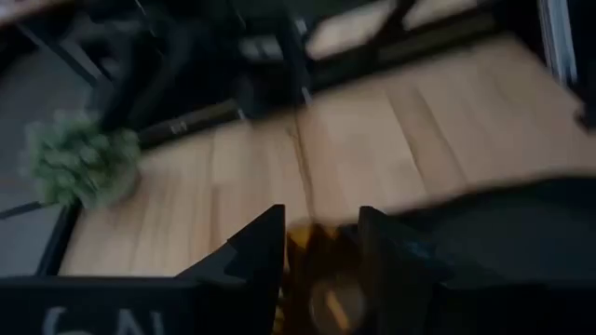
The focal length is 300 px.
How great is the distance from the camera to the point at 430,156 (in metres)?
0.342

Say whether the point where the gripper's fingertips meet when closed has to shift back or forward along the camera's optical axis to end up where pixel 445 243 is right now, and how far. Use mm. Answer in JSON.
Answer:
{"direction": "forward", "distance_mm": 165}

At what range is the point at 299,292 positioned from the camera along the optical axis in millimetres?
295

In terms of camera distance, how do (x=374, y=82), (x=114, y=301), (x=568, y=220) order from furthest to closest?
(x=374, y=82) → (x=568, y=220) → (x=114, y=301)

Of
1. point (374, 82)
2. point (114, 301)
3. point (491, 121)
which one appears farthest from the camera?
point (374, 82)

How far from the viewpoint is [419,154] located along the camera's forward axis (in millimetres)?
349

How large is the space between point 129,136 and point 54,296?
44.3 centimetres

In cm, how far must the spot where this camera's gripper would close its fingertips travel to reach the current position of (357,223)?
21.5

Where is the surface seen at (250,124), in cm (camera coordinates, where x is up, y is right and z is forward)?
(7.0, -7.6, 45.5)

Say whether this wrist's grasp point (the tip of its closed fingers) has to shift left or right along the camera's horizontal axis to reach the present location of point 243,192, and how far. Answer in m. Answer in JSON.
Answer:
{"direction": "left", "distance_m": 0.084}

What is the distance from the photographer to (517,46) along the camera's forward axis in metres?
0.389

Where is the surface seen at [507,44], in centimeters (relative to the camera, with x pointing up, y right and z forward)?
(16.8, 27.6, 39.7)

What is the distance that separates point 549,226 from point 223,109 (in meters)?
0.419

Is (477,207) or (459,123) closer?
(477,207)

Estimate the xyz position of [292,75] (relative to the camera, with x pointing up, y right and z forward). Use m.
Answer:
(0.132, -0.010, 0.421)

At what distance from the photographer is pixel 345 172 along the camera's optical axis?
0.365 meters

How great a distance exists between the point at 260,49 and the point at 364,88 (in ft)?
0.505

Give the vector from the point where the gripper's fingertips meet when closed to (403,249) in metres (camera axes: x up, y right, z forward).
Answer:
(0.000, 0.015, -0.037)

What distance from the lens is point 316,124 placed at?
1.373 ft

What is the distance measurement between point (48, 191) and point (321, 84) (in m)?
0.392

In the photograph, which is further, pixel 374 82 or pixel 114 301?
pixel 374 82

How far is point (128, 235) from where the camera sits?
40.8 centimetres

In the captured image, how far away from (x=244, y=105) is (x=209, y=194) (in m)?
0.139

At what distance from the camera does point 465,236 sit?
0.275m

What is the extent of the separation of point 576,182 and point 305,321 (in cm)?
26.8

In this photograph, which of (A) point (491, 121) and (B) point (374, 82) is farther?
(B) point (374, 82)

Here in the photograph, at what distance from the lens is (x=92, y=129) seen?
377 mm
